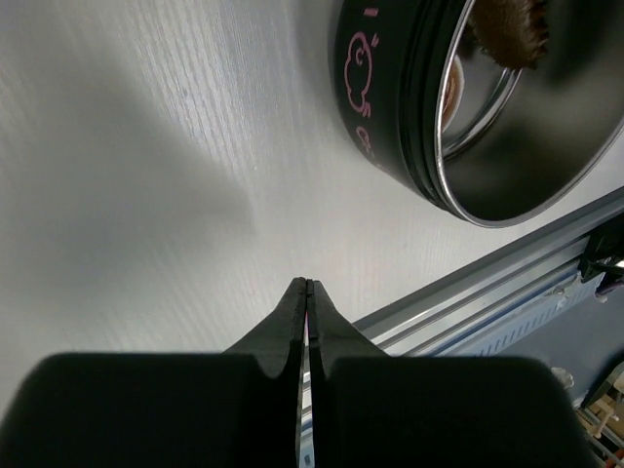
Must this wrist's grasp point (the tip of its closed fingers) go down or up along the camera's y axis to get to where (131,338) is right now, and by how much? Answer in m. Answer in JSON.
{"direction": "down", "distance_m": 0.027}

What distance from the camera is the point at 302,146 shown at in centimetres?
16.7

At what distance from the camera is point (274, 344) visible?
8.1 centimetres

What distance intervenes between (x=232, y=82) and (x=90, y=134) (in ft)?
0.170

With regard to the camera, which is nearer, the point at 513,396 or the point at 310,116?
the point at 513,396

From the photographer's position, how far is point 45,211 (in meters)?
0.130

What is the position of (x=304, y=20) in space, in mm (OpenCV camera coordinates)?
(-3, -81, 141)

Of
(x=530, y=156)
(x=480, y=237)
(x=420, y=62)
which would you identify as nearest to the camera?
(x=420, y=62)

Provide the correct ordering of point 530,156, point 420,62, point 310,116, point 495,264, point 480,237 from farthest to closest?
point 495,264, point 480,237, point 530,156, point 310,116, point 420,62

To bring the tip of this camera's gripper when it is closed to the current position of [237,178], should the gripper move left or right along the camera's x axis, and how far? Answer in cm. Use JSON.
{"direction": "left", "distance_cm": 3.0}

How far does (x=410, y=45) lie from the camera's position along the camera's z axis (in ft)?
0.361

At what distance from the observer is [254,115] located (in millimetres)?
150

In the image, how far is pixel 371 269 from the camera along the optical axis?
0.233 m

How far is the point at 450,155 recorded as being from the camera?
0.200 meters

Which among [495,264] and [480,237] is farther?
[495,264]

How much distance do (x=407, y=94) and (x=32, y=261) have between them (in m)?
0.142

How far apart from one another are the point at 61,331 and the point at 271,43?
0.142 metres

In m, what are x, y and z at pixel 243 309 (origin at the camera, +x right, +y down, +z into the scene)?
(-0.037, 0.038, 0.198)

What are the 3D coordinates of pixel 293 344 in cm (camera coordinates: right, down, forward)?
(-0.4, 2.3, 8.2)

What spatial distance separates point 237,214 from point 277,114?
46 mm

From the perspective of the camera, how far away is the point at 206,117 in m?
0.141

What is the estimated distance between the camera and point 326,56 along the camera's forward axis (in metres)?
0.151

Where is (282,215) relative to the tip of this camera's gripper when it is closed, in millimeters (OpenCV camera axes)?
(-13, -29, 31)

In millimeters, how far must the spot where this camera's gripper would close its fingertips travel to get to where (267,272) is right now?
49

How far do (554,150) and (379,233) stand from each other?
0.310 feet

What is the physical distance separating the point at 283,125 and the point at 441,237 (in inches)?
5.64

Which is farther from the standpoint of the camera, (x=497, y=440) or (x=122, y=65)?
(x=122, y=65)
